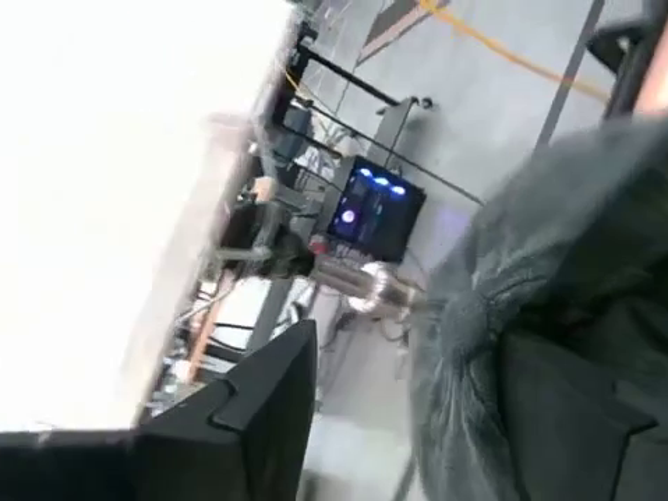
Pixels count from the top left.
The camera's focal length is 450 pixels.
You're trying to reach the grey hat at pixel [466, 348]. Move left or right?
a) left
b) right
b
